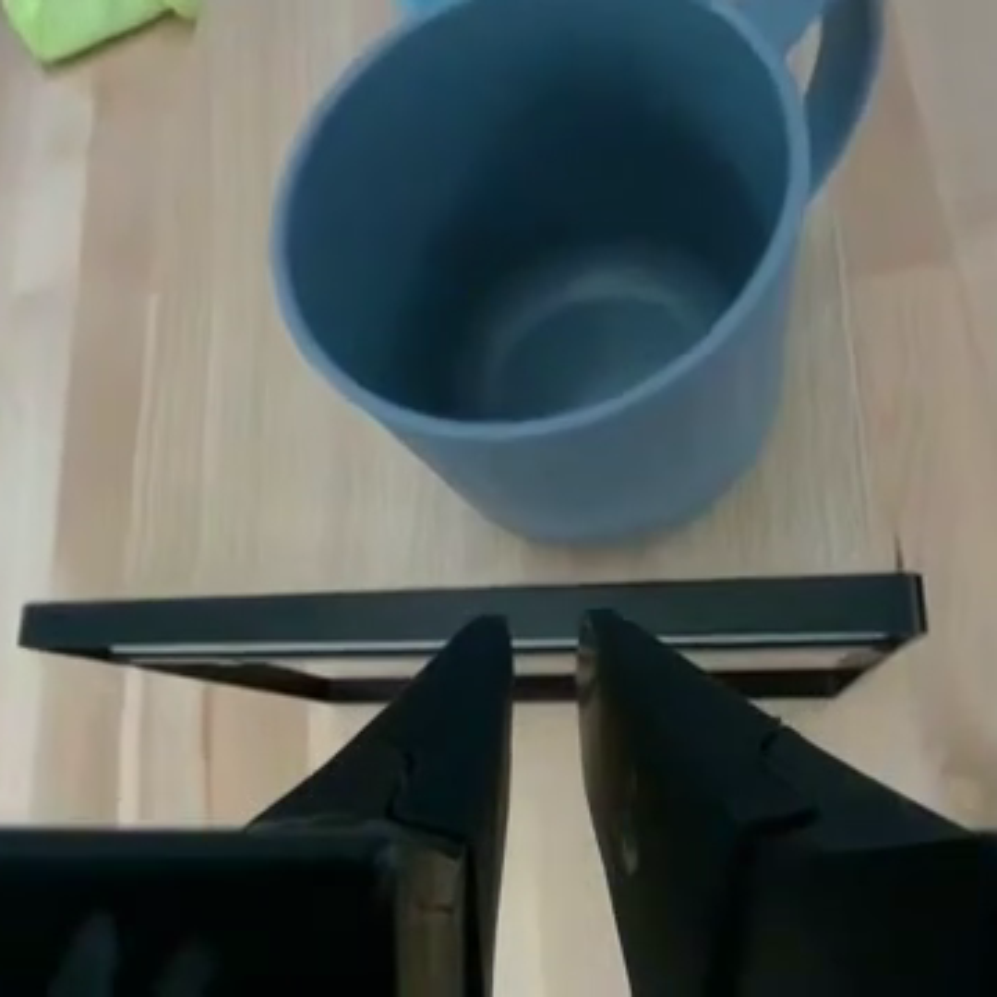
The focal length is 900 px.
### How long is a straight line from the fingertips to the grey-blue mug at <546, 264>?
My estimate: 140 millimeters.

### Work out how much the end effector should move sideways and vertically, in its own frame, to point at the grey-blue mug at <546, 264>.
You'd move 13 millimeters to the right and 36 millimeters up.

